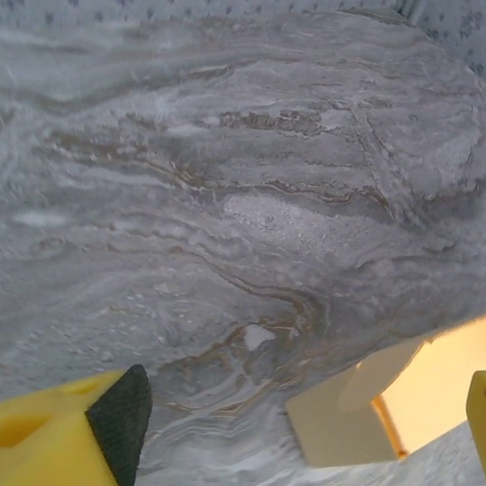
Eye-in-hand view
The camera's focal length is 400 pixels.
**Give the horizontal offset in the image from the fingertips to the half-raised paper box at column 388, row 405. (Unit: cm)**
3.4 to the right

**Do the fingers need to come up or go down in the wrist cam's view to aim at the half-raised paper box?**
down

